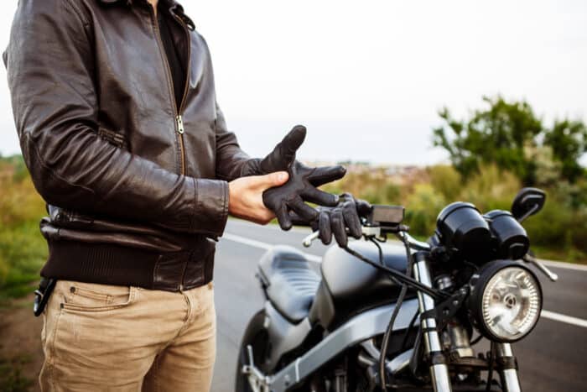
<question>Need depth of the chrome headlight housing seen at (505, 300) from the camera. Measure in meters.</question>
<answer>approximately 1.536 m</answer>
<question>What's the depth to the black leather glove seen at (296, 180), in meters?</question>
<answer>approximately 1.488 m</answer>
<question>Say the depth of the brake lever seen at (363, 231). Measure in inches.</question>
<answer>approximately 66.2 in</answer>
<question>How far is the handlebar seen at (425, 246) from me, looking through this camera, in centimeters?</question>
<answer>approximately 174.6 cm</answer>
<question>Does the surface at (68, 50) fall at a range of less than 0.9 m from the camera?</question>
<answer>no</answer>
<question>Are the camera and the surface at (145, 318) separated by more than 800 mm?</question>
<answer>yes</answer>
